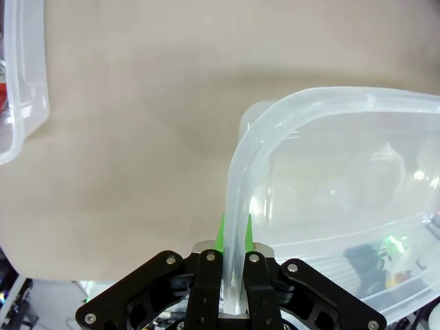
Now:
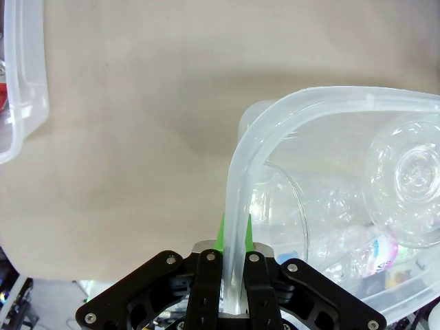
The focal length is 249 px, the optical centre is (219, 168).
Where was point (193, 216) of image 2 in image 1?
[194, 217]
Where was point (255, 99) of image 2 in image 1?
[256, 99]
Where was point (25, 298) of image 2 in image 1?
[24, 298]
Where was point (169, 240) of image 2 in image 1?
[170, 241]
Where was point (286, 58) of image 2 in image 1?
[287, 59]
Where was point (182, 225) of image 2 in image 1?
[183, 226]
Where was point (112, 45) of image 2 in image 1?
[113, 44]
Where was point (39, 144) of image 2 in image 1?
[39, 144]
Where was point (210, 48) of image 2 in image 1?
[212, 48]
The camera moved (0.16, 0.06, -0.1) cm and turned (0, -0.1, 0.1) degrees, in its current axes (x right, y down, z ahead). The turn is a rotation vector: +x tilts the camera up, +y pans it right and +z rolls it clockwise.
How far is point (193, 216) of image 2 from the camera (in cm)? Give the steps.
Same point in image 1: (194, 217)
Lens distortion: small
Without the rotation = (194, 217) rotated by (0, 0.1, -0.1) degrees = (195, 217)
Disparity in x = 195 - 193 = 2 px, too small to triangulate
Estimated depth ≈ 34.6 cm
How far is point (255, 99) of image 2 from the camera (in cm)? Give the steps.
Same point in image 1: (256, 99)
Lens distortion: small
Without the rotation = (256, 99) rotated by (0, 0.1, -0.1) degrees = (256, 99)
Disparity in x = 256 - 255 = 1 px, too small to triangulate
Estimated depth ≈ 28.9 cm
